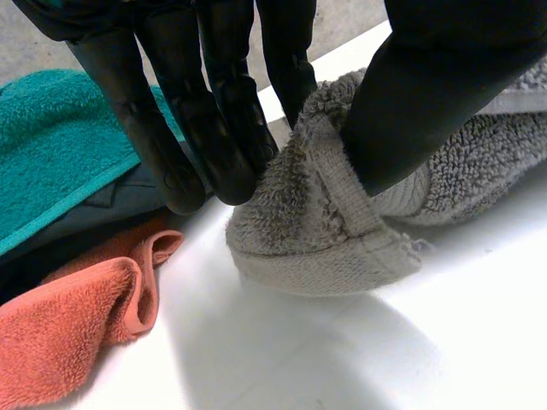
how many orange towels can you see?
just one
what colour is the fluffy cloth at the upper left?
teal green
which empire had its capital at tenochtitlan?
the aztec empire
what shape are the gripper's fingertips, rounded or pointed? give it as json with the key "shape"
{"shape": "rounded"}
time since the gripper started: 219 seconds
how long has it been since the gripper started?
it's been 219 seconds since the gripper started.
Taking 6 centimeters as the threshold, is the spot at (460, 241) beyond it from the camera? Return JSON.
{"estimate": true}
